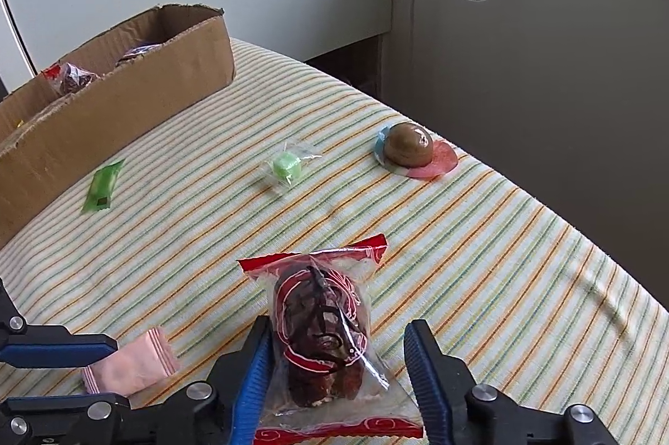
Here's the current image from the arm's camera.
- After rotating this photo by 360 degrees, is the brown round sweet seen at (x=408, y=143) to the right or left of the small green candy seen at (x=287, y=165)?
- Right.
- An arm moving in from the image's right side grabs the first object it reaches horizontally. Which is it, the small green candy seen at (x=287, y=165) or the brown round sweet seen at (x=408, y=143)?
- The brown round sweet.
